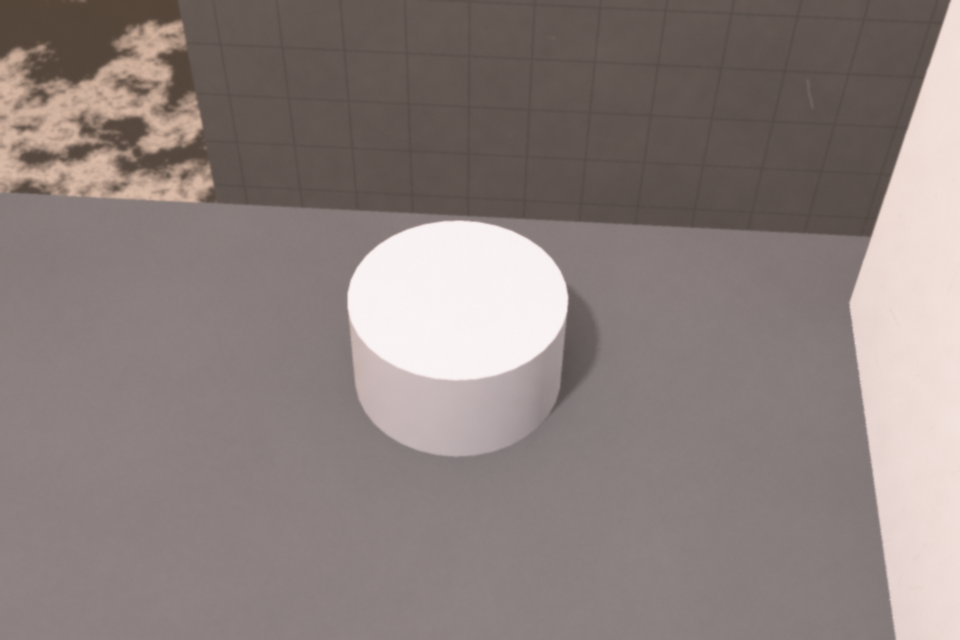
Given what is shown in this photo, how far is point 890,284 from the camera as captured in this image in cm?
21.6

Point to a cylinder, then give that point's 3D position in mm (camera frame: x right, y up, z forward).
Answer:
[457, 337], at (-4, -3, 209)

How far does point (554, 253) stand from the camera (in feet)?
0.831

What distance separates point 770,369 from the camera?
0.233 metres

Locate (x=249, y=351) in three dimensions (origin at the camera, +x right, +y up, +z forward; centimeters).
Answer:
(-4.4, -0.6, 23.4)

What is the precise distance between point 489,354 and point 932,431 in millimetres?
70

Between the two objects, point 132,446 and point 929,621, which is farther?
point 132,446

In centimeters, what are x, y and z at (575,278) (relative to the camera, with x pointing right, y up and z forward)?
(1.9, 0.8, 24.9)

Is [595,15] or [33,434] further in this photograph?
[595,15]

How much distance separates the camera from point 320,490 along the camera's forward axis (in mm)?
213

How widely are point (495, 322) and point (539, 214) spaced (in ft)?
1.714

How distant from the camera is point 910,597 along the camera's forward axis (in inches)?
7.46

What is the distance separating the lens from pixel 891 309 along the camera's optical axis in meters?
0.214

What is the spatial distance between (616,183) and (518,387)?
0.512m

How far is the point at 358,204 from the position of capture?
0.732 metres

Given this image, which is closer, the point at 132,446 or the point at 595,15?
the point at 132,446

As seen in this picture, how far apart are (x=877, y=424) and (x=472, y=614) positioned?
0.259 feet

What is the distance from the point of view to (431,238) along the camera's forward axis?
225mm
